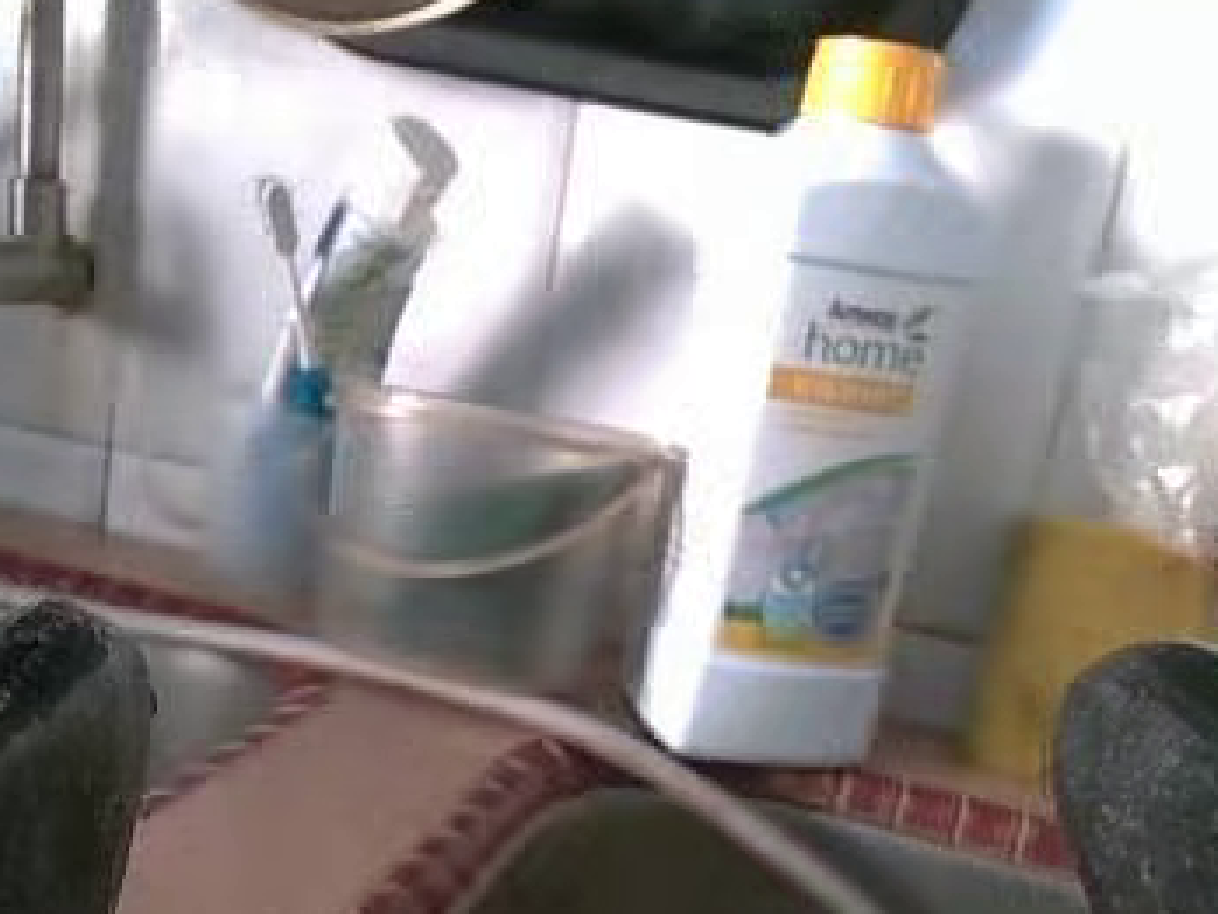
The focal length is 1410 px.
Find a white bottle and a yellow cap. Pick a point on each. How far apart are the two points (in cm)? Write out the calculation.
White bottle: pixel (831, 348), depth ≈ 42.8 cm
Yellow cap: pixel (873, 82), depth ≈ 42.6 cm
Gap across the image ≈ 8.2 cm
Depth gap = 42.8 − 42.6 = 0.2 cm
Straight-line distance = √(gap across the image² + depth gap²) = √(8.2² + 0.2²) = 8.2 cm
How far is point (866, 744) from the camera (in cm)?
47.4
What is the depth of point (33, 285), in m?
0.58
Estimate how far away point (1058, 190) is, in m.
0.49
